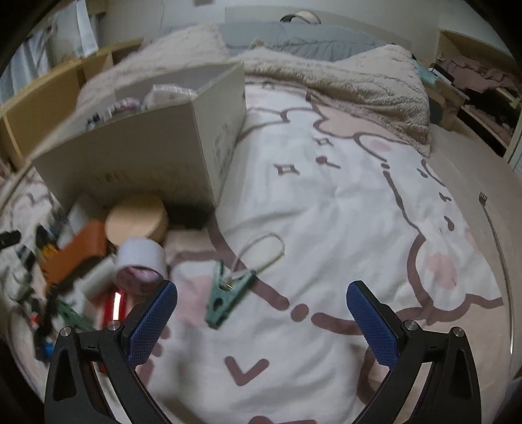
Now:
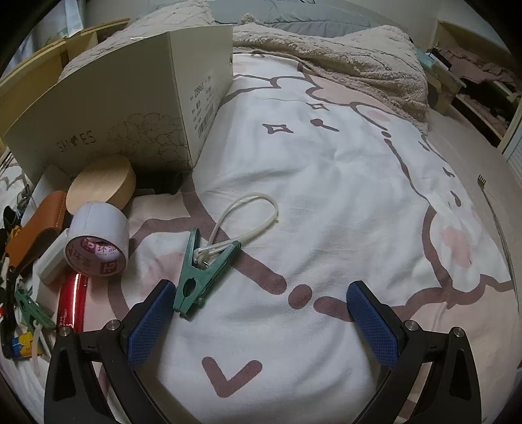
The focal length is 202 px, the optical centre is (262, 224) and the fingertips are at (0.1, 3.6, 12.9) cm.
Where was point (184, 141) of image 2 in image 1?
[207, 185]
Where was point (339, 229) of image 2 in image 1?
[333, 260]
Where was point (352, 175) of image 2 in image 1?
[349, 211]
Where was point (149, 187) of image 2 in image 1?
[180, 223]
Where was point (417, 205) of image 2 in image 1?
[404, 236]
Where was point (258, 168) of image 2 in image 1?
[269, 210]
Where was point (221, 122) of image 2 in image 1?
[237, 162]
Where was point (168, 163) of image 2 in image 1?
[194, 202]
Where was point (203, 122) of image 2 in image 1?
[222, 166]
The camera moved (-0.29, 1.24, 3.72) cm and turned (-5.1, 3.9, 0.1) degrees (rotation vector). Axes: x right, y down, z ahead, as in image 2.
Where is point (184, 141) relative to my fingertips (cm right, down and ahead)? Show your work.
Match in image 1: (207, 185)
Lens distortion: too large to triangulate
Depth ≈ 13.5 cm
Right of the camera ≈ -6.0 cm
Down from the camera ≈ -6.3 cm
From the fingertips = (right, down, depth) - fingertips = (-6.0, -6.3, 13.5) - (0.1, 3.6, 12.9) = (-6.1, -9.9, 0.6) cm
Between the fingers? no
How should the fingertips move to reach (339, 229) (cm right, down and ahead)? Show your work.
Match in image 1: (333, 260)
Lens distortion: small
Without the rotation = (333, 260) rotated by (5.1, -3.9, -0.1) degrees = (317, 241)
Disparity in x = 317 - 339 = -22 px
Pixels from centre = 317 - 262 = 55 px
Depth = (focal length × move right - pixels from centre × move ahead) / disparity = (202 × (-0.29) - 55 × 3.72) / (-22) = (-58.58 - 204.6) / (-22) = -263.18 / (-22) = 12.0 cm
Right of the camera ≈ 4.8 cm
Down from the camera ≈ 0.3 cm
From the fingertips = (right, down, depth) - fingertips = (4.8, 0.3, 12.0) - (0.1, 3.6, 12.9) = (4.7, -3.3, -0.9) cm
Between the fingers? no
